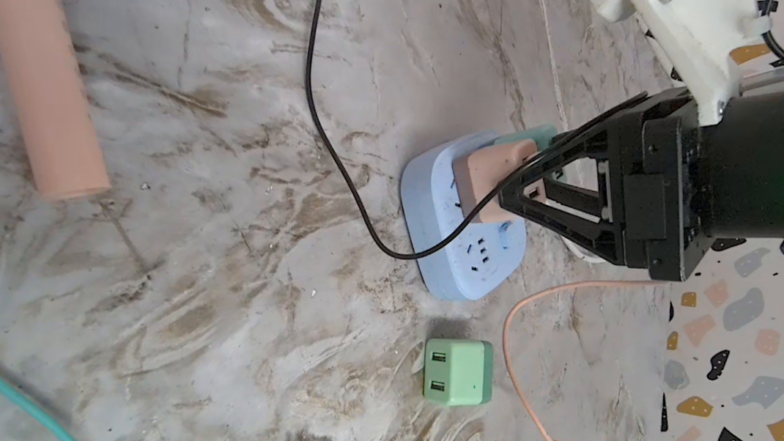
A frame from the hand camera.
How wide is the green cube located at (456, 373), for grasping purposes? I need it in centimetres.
5.1 cm
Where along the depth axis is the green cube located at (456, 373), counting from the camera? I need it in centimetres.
32.2 cm
